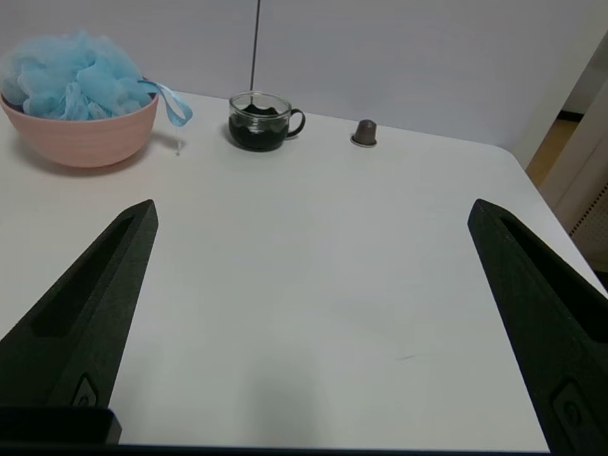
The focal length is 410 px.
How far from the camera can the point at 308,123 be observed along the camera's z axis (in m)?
0.590

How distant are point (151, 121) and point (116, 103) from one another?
0.154 feet

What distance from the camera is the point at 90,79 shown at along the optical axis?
355 mm

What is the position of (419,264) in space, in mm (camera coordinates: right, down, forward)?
(106, 34, 387)

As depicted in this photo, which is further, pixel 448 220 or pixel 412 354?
pixel 448 220

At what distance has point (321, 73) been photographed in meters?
0.581

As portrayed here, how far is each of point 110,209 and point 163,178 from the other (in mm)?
71

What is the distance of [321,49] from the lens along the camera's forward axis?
0.561 m

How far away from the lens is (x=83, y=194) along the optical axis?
38.8cm

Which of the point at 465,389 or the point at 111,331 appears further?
the point at 465,389

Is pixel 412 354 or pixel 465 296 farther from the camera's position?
pixel 465 296

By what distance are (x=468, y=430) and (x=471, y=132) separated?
1.531 feet

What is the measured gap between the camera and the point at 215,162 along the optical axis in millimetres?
472

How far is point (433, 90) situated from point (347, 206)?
25.9 centimetres

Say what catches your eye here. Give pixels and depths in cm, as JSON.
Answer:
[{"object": "pink bowl", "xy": [80, 140], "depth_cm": 36.1}, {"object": "fluffy light-blue pouf", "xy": [69, 75], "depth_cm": 35.1}]

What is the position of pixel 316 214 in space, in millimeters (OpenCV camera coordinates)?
(13, -14, 424)

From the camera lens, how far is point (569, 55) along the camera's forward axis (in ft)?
1.796

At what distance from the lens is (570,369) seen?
3.02 inches
